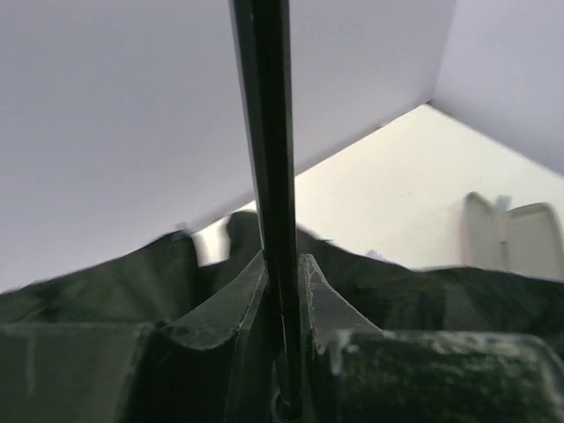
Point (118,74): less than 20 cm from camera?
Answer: no
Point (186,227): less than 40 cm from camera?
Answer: no
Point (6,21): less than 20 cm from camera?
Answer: no
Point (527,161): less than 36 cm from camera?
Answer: no
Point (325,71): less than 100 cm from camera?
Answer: yes
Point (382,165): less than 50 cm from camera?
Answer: no
